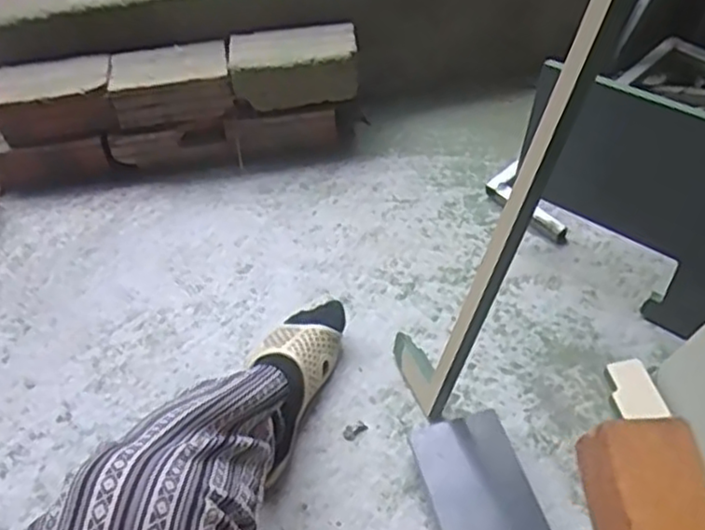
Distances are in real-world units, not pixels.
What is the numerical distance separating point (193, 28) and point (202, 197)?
10.11 inches

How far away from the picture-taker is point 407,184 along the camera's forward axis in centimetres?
104.7

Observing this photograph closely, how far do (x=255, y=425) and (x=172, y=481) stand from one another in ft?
0.67

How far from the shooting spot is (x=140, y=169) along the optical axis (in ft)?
3.67

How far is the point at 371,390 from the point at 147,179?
20.96 inches

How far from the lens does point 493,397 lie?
0.79 metres

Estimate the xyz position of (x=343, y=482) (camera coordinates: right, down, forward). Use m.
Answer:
(-0.009, 0.228, 0.738)

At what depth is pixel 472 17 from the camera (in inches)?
43.96

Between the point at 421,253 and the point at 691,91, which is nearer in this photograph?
the point at 421,253

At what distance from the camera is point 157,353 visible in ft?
2.85

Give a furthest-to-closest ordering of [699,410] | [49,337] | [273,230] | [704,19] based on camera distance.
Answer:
1. [704,19]
2. [273,230]
3. [49,337]
4. [699,410]

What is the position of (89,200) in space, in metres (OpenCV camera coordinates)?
(-0.397, -0.098, 1.068)

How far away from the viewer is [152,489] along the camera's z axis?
355 mm

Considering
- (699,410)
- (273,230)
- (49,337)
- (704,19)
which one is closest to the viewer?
(699,410)

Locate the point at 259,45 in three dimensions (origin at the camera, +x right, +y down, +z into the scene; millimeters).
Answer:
(-137, -325, 1045)

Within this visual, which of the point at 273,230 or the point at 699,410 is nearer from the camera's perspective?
the point at 699,410

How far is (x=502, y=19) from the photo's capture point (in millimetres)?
1120

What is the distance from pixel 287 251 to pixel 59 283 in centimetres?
31.6

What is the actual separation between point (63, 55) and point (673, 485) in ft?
3.27

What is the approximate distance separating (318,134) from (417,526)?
61.1cm

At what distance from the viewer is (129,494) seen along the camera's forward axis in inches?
13.84

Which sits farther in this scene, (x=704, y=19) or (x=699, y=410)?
(x=704, y=19)

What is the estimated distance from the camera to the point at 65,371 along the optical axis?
0.86 meters
